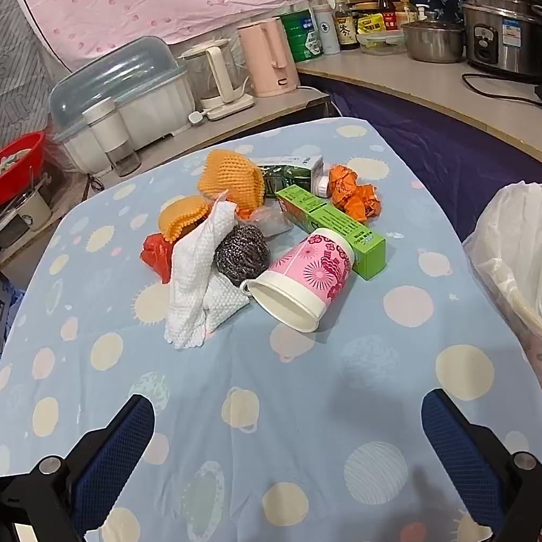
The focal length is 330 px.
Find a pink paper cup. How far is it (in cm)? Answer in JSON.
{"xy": [297, 289], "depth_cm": 26.8}
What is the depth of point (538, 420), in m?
0.198
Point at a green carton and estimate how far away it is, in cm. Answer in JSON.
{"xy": [309, 212], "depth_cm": 34.1}
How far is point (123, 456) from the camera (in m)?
0.082
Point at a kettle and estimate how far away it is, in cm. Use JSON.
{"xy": [267, 53], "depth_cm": 73.4}
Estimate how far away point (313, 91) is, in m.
0.804
